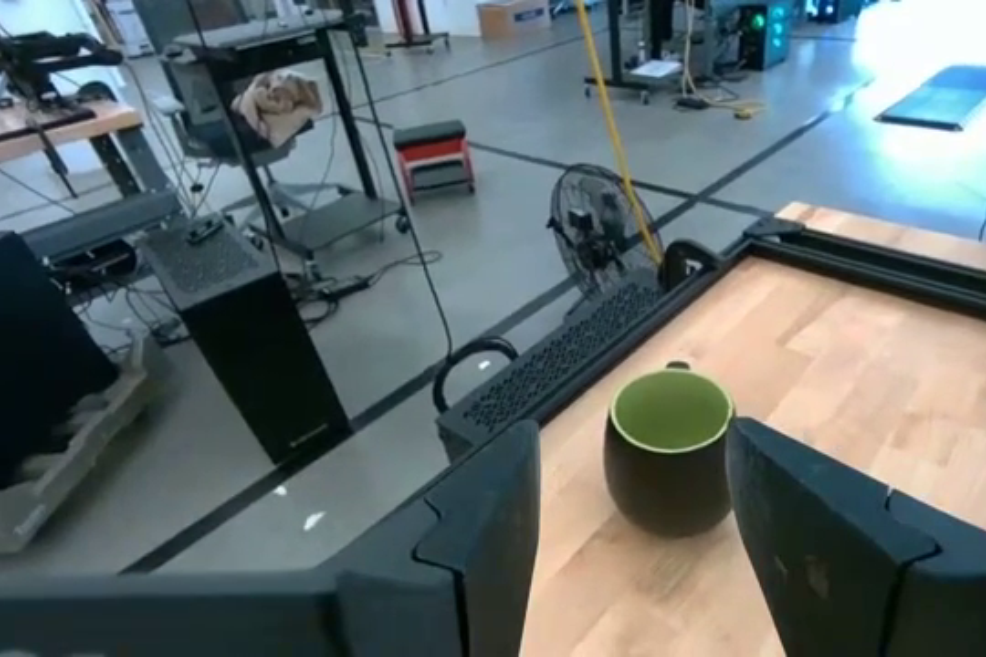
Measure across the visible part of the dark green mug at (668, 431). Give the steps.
True size: about 12.5 cm
Endpoints: (665, 535), (671, 364)
Apparent size = sqrt((671 - 665)^2 + (535 - 364)^2) = 171 px
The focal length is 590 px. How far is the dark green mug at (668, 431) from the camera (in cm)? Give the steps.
Distance = focal length * true size / apparent size = 590 * 12.5 / 171 = 43.1 cm
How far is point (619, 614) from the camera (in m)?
0.406
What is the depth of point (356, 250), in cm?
294.7
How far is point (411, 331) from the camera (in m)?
2.308
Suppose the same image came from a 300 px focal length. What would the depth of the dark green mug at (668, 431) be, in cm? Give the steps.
Distance = focal length * true size / apparent size = 300 * 12.5 / 171 = 21.9 cm
